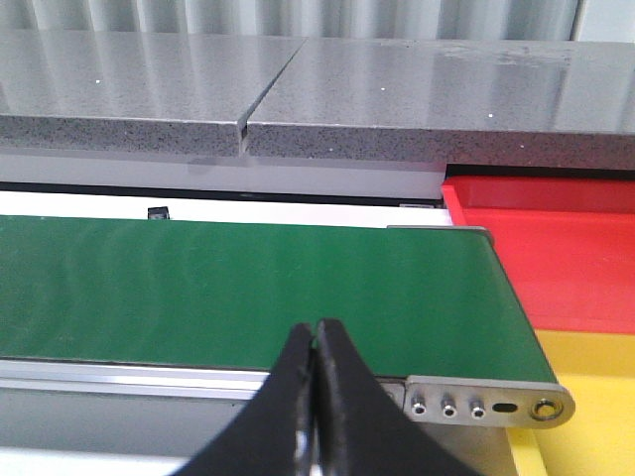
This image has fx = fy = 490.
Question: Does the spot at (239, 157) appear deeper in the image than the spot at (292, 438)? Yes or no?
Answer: yes

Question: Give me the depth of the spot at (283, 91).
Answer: 0.63 metres

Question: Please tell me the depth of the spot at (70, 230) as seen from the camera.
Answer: 0.37 metres

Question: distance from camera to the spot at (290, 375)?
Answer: 0.09 metres

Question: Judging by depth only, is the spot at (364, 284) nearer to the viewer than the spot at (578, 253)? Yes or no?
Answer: yes

